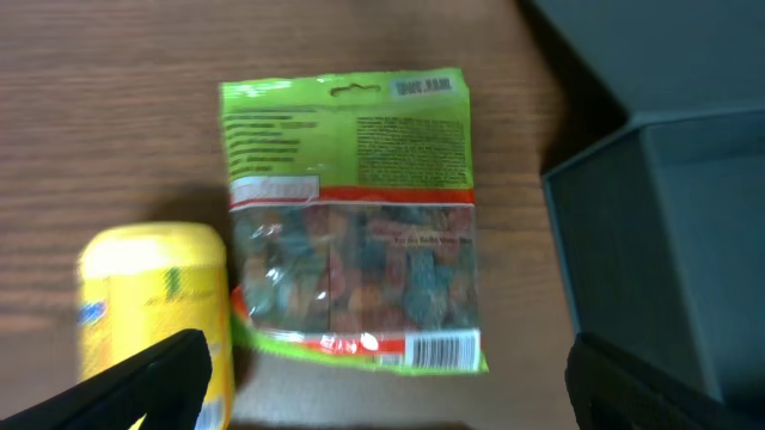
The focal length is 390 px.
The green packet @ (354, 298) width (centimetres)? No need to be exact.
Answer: approx. 12 centimetres
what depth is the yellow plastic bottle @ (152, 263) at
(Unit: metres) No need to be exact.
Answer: approx. 0.15 metres
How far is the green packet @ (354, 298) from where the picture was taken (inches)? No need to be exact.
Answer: approx. 7 inches
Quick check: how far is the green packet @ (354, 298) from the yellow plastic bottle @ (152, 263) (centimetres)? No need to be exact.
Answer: approx. 9 centimetres
